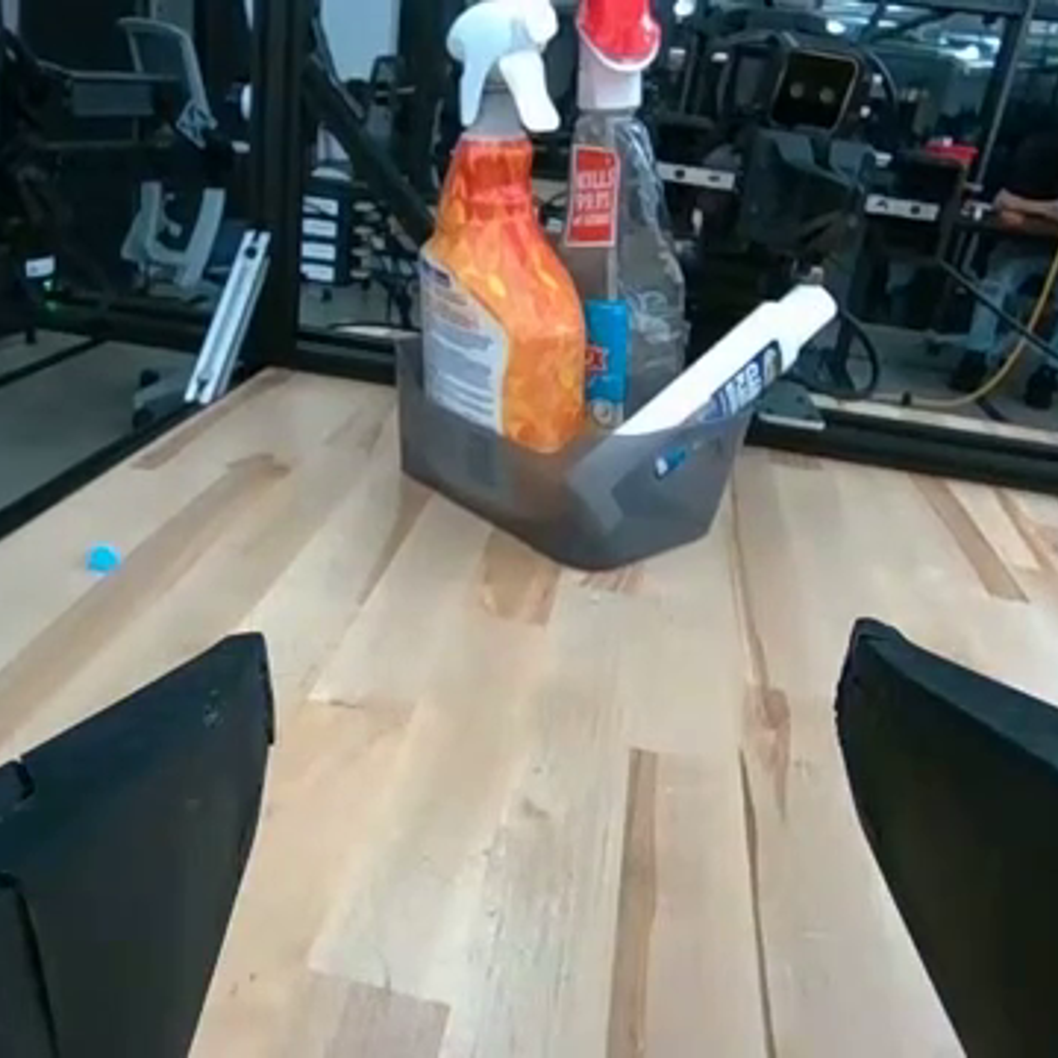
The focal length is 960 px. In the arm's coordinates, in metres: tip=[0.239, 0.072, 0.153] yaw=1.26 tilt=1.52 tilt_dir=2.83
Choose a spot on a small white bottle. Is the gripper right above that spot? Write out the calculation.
Small white bottle: pixel (727, 360)
Spot straight below the gripper: below the picture
Gap right in the picture: about 0.128 m
Gap up in the picture: about 0.417 m
Picture right, in the arm's axes = (cos(yaw), sin(yaw)) = (cos(1.26), sin(1.26)) = (0.306, 0.952)
Picture up, in the arm's axes = (-sin(yaw), cos(yaw)) = (-0.952, 0.306)
Move = gap right * picture right + gap up * picture up = 0.128 * (0.306, 0.952) + 0.417 * (-0.952, 0.306) = (-0.358, 0.249) m
Target = tip + move = (0.239, 0.072) + (-0.358, 0.249) = (-0.119, 0.321) m
Length of the move = sqrt((-0.358)^2 + 0.249^2) = 0.436 m
Lined up (within 0.02 m)? 0.436 >= 0.02, so no
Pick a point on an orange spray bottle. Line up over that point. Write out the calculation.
Orange spray bottle: pixel (492, 265)
Spot straight below the gripper: below the picture
Gap right in the picture: about -0.003 m
Gap up in the picture: about 0.407 m
Picture right, in the arm's axes = (cos(yaw), sin(yaw)) = (cos(1.26), sin(1.26)) = (0.306, 0.952)
Picture up, in the arm's axes = (-sin(yaw), cos(yaw)) = (-0.952, 0.306)
Move = gap right * picture right + gap up * picture up = -0.003 * (0.306, 0.952) + 0.407 * (-0.952, 0.306) = (-0.388, 0.122) m
Target = tip + move = (0.239, 0.072) + (-0.388, 0.122) = (-0.149, 0.194) m
Length of the move = sqrt((-0.388)^2 + 0.122^2) = 0.407 m
Lined up before moving (within 0.02 m)? 0.407 >= 0.02, so no
